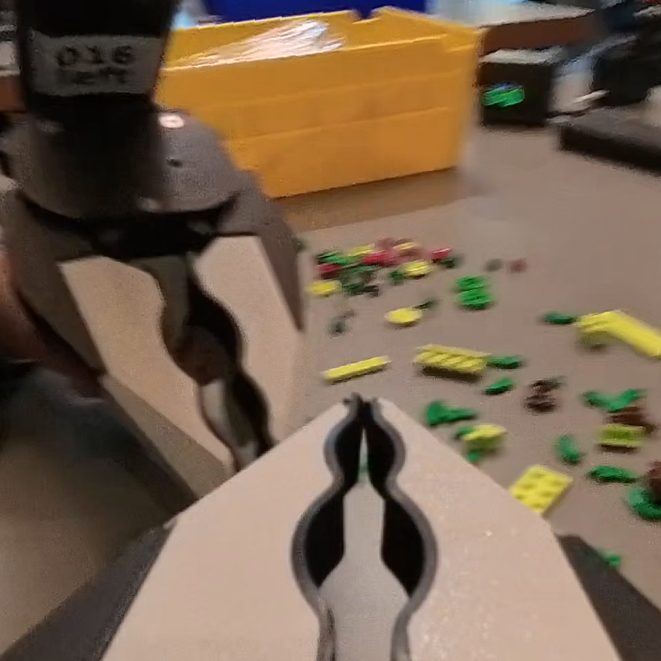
Query: Tell me the distance between the yellow bin at (329, 97) and the spot at pixel (553, 619). [meters] Round it.
Result: Straight line: 0.53 meters.
Query: Let me know the depth of the yellow bin at (329, 97). [meters] Round it.
Result: Depth: 0.56 meters.
Query: Tell me whether the spot at pixel (542, 573) is closer to the camera than the spot at pixel (114, 267).
Result: yes
Query: In this picture, how far from the camera is the spot at pixel (252, 242) (meters)? Round it.
Result: Somewhere near 0.24 meters.
